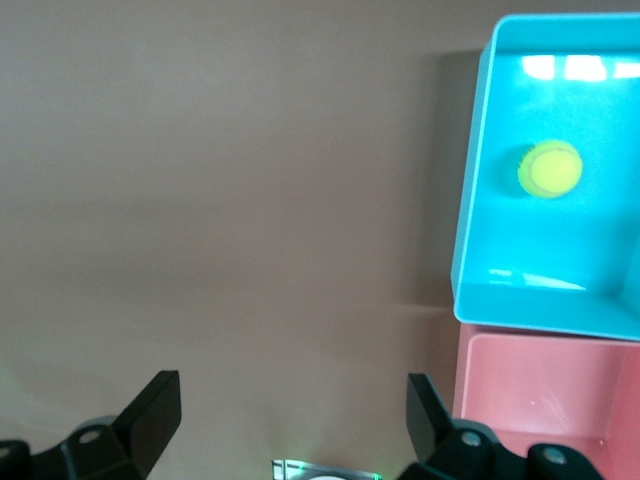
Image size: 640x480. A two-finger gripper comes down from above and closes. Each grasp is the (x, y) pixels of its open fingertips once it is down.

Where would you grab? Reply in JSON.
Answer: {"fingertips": [[528, 203], [561, 132]]}

